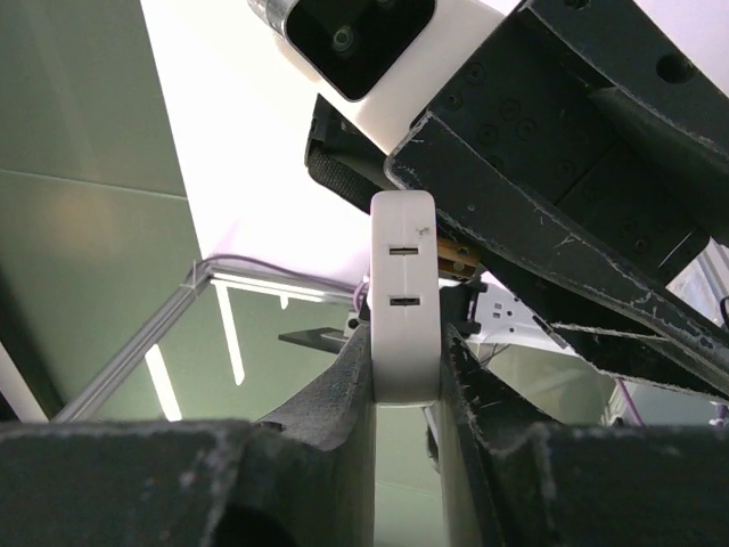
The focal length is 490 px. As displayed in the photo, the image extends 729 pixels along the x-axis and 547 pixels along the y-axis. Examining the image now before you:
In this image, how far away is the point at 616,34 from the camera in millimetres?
123

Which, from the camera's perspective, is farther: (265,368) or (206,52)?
(265,368)

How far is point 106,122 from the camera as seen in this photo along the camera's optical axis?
1.112 m

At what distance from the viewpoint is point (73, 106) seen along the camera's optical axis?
111.4 centimetres

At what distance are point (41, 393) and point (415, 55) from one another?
2.167 meters

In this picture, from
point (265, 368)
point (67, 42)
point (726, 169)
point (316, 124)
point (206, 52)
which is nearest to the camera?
point (726, 169)

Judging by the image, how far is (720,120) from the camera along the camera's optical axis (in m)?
0.110

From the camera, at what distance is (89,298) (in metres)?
1.490

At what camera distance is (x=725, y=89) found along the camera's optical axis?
633 millimetres

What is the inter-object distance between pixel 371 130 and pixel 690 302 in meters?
0.749

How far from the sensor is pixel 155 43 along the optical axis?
32.73 inches

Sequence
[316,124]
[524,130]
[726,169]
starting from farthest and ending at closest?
[316,124] > [524,130] > [726,169]

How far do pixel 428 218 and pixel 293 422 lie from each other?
67 millimetres

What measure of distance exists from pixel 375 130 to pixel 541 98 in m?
0.054

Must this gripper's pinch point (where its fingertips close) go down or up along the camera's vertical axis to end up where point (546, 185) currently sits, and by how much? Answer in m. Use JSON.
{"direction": "up", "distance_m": 0.045}

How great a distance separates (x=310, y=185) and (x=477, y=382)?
2.782 ft

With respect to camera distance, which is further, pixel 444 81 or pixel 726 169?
pixel 444 81

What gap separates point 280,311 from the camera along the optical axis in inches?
46.97

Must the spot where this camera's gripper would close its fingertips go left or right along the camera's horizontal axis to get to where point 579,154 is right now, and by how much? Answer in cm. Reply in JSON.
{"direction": "right", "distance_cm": 5.3}

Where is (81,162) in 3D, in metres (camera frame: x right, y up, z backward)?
(-0.653, 0.258, -1.198)

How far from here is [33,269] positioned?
148.2cm

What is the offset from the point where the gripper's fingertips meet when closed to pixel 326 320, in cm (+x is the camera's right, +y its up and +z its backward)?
(-9.9, -9.3, -101.2)

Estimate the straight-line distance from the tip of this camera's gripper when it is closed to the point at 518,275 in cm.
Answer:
4.0

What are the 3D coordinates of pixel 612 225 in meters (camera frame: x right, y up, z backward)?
(0.080, 0.016, -0.151)

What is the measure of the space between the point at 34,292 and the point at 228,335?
67.6cm

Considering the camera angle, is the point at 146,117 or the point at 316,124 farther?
the point at 146,117

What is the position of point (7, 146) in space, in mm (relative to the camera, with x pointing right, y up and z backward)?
(-840, 301, -1235)
